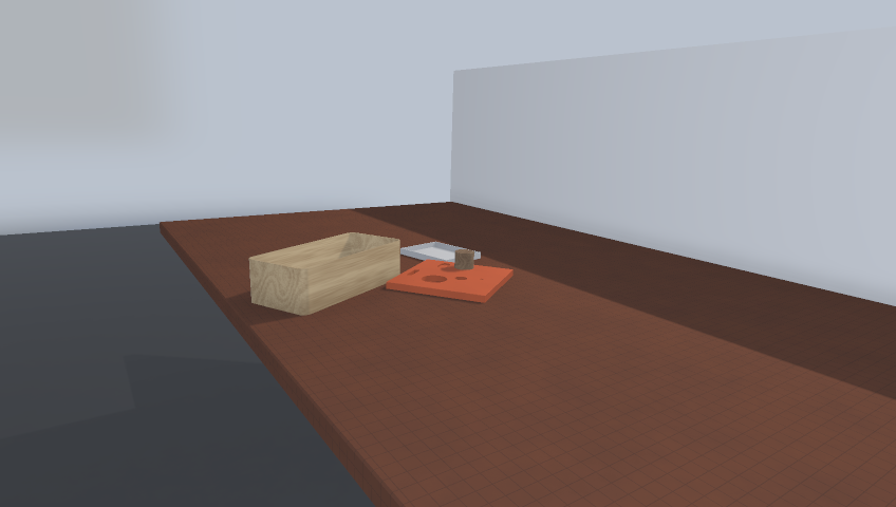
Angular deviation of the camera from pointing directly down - 76 deg
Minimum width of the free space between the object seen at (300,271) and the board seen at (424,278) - 8 mm
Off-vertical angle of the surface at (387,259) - 0 deg
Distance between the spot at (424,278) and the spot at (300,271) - 243 mm
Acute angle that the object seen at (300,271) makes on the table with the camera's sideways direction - 61 deg
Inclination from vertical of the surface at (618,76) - 0 deg
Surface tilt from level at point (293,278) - 90 deg
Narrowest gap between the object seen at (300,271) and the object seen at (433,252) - 112 mm
